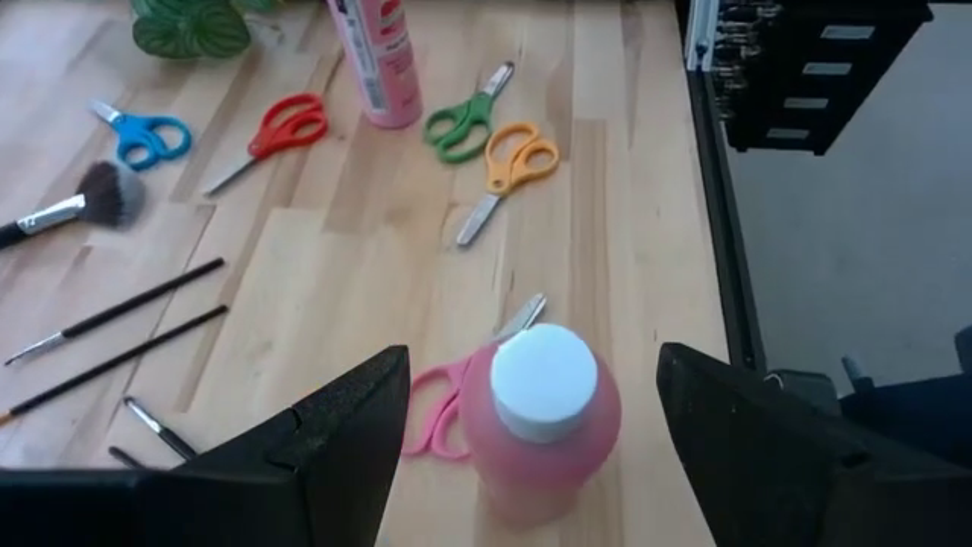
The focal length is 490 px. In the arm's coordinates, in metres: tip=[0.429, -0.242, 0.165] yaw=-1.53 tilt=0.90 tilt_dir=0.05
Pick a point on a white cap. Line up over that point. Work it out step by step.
White cap: at (544, 365)
Spot straight below the gripper: (532, 387)
Error right in the picture ≈ 0.003 m
Error up in the picture ≈ 0.006 m
Picture right, in the arm's axes = (cos(yaw), sin(yaw)) = (cos(-1.53), sin(-1.53)) = (0.041, -0.999)
Picture up, in the arm's axes = (-sin(yaw), cos(yaw)) = (0.999, 0.041)
Move = error right × picture right + error up × picture up = 0.003 × (0.041, -0.999) + 0.006 × (0.999, 0.041) = (0.006, -0.003) m
New position = tip + move = (0.429, -0.242) + (0.006, -0.003) = (0.435, -0.245) m
Length of the move = √(0.006² + (-0.003)²) = 0.007 m
Lined up to begin with (within 0.02 m)? 0.007 < 0.02, so yes
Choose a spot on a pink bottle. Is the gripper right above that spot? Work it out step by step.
Pink bottle: at (397, 90)
Spot straight below the gripper: (532, 387)
Error right in the picture ≈ -0.085 m
Error up in the picture ≈ 0.280 m
Picture right, in the arm's axes = (cos(yaw), sin(yaw)) = (cos(-1.53), sin(-1.53)) = (0.041, -0.999)
Picture up, in the arm's axes = (-sin(yaw), cos(yaw)) = (0.999, 0.041)
Move = error right × picture right + error up × picture up = -0.085 × (0.041, -0.999) + 0.280 × (0.999, 0.041) = (0.276, 0.096) m
New position = tip + move = (0.429, -0.242) + (0.276, 0.096) = (0.705, -0.146) m
Length of the move = √(0.276² + 0.096²) = 0.292 m
Lined up (within 0.02 m)? 0.292 ≥ 0.02, so no
